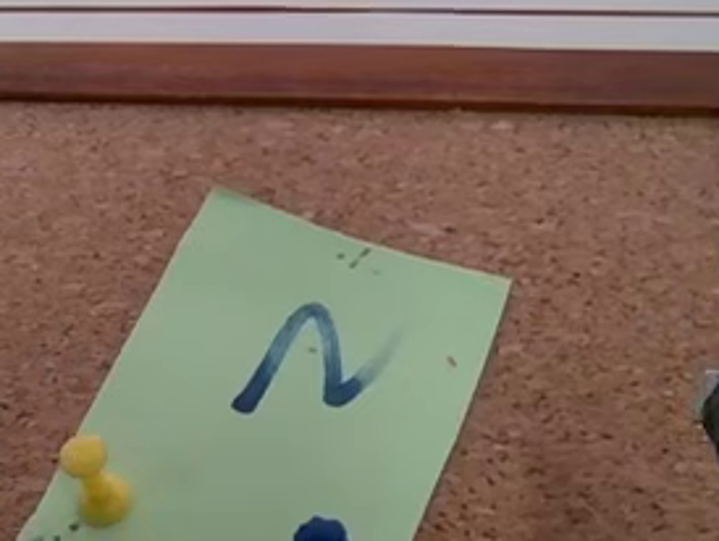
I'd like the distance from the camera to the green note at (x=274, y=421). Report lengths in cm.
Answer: About 15 centimeters
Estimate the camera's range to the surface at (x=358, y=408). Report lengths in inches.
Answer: About 6 inches
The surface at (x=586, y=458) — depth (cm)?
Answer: About 15 centimeters
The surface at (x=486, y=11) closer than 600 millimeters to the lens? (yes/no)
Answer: Yes
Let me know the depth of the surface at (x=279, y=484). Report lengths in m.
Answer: About 0.14 meters
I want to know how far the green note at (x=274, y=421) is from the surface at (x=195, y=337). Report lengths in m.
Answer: About 0.02 meters
